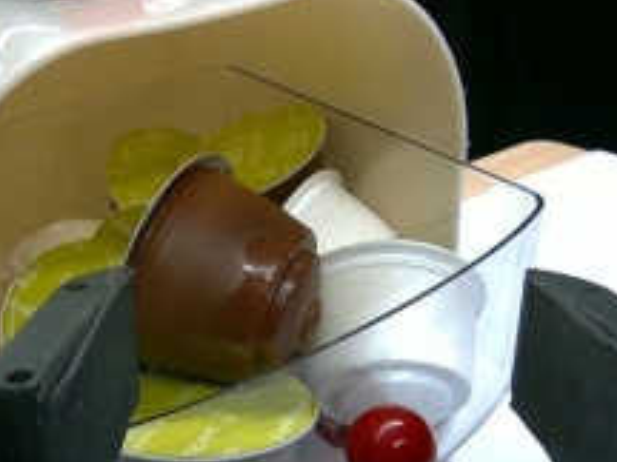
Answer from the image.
[request] Using depth, how far is pixel 472,186 from pixel 149,12? In millimetres, please.
[reply] 91 mm
[request] Using depth, how far is pixel 432,138 from pixel 595,121? In millimetres, please.
[reply] 1216 mm
[request] Using depth, how far is pixel 472,89 from pixel 547,366? In millimetres, please.
[reply] 1438 mm
[request] Is pixel 547,366 in excess of 43 mm from the lens?
[reply] yes
